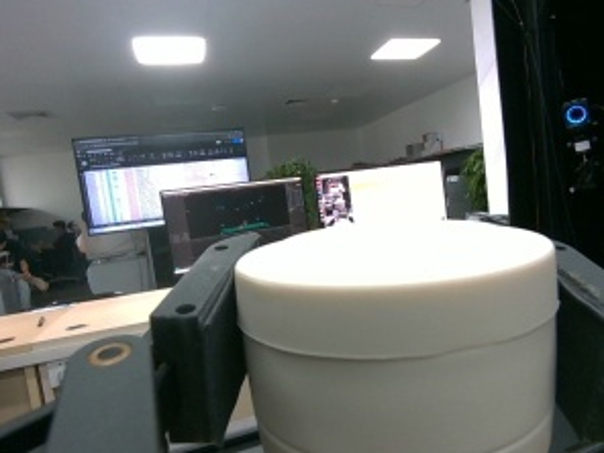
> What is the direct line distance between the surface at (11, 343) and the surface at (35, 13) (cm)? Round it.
I get 278 centimeters.
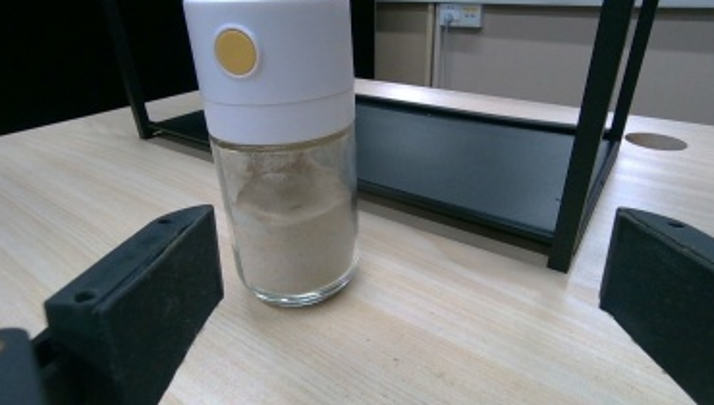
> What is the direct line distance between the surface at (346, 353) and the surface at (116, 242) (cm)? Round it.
I get 17 centimeters.
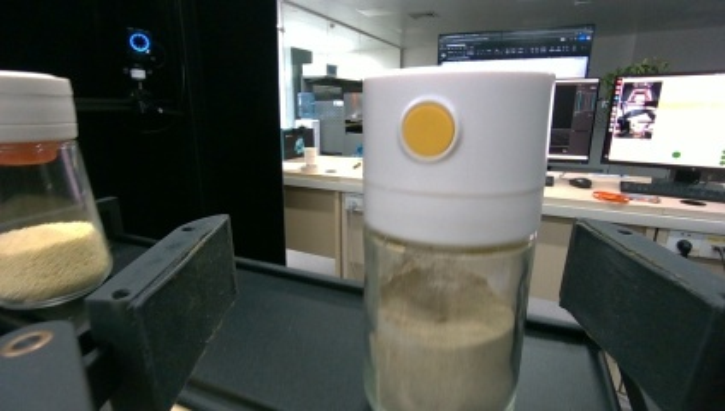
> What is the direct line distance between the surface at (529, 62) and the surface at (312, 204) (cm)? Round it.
I get 357 centimeters.
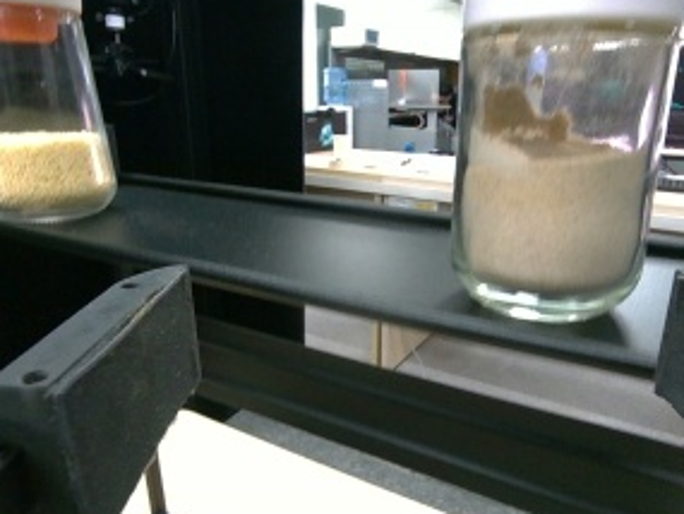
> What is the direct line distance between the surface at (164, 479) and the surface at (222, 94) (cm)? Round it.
I get 99 centimeters.
